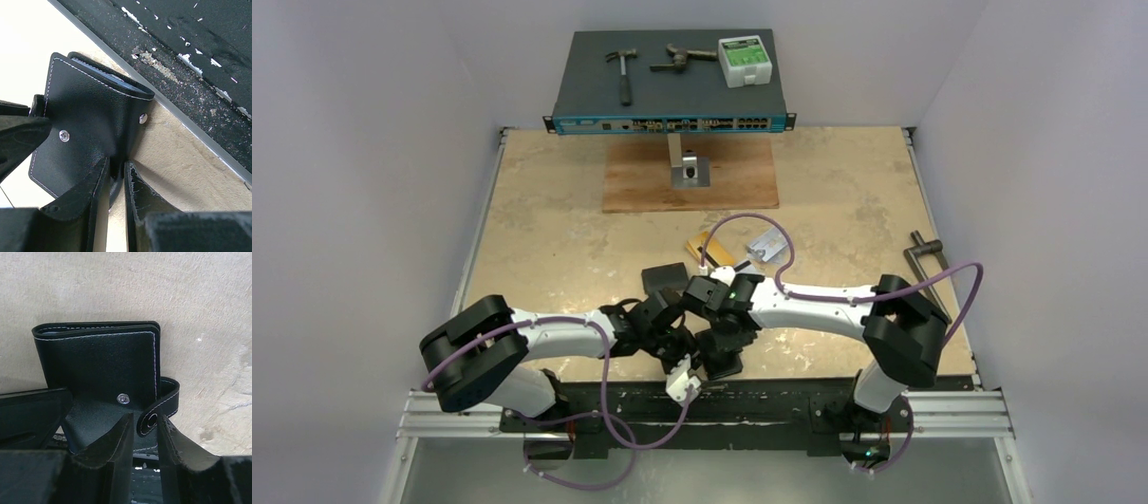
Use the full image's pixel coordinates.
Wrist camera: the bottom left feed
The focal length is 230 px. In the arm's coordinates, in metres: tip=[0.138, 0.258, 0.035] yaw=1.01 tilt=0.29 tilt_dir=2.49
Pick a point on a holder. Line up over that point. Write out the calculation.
Holder: pixel (100, 362)
Spot straight below the gripper: (145, 419)
Offset right in the picture ≈ -0.027 m
Offset up in the picture ≈ 0.036 m
Picture right, in the arm's axes = (cos(yaw), sin(yaw)) = (cos(1.01), sin(1.01)) = (0.532, 0.847)
Picture up, in the arm's axes = (-sin(yaw), cos(yaw)) = (-0.847, 0.532)
Move = offset right × picture right + offset up × picture up = -0.027 × (0.532, 0.847) + 0.036 × (-0.847, 0.532) = (-0.045, -0.004) m
New position = tip + move = (0.138, 0.258) + (-0.045, -0.004) = (0.093, 0.254) m
Length of the move = √((-0.045)² + (-0.004)²) = 0.045 m
Lined up before moving (within 0.02 m)? 0.045 ≥ 0.02, so no
